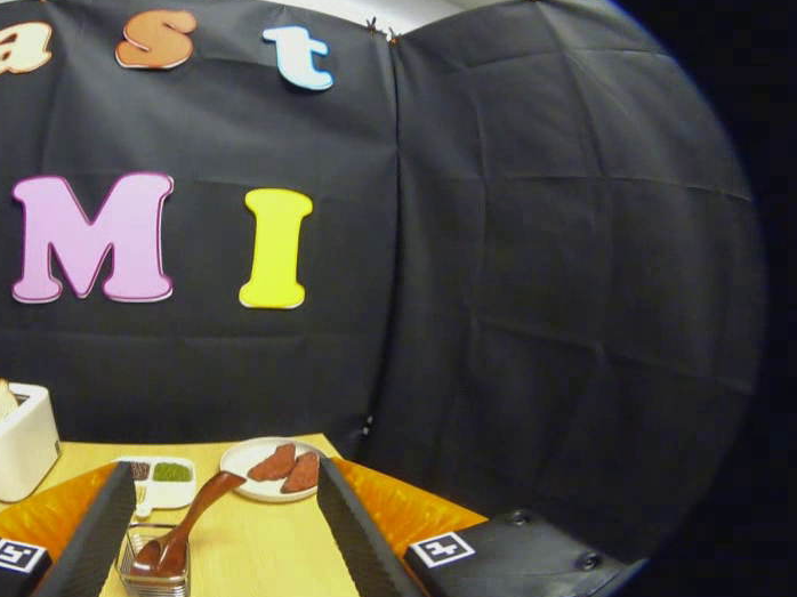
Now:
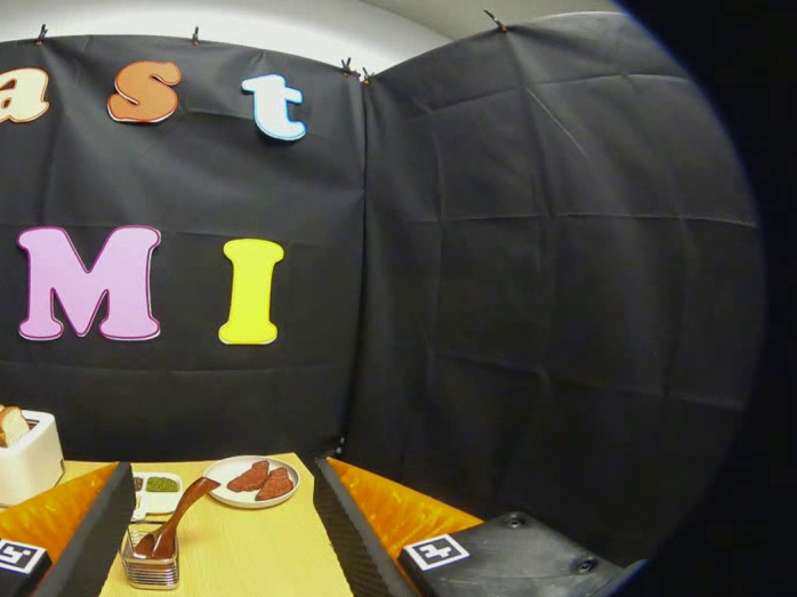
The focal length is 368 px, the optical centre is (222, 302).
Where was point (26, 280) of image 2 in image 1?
[21, 235]
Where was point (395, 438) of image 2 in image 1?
[430, 419]
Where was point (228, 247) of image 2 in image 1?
[251, 197]
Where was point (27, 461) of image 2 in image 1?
[14, 444]
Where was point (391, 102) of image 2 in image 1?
[421, 60]
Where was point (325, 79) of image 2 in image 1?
[351, 35]
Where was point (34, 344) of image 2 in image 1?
[30, 308]
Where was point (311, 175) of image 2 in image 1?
[340, 126]
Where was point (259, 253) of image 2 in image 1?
[285, 205]
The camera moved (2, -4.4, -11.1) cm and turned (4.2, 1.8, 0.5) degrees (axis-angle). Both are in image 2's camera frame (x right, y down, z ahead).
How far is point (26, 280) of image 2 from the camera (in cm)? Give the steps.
Match in image 1: (21, 235)
Lens distortion: too large to triangulate
Estimated depth ≈ 82.1 cm
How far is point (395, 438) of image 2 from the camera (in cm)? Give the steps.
Match in image 1: (430, 419)
Lens distortion: too large to triangulate
Estimated depth ≈ 85.6 cm
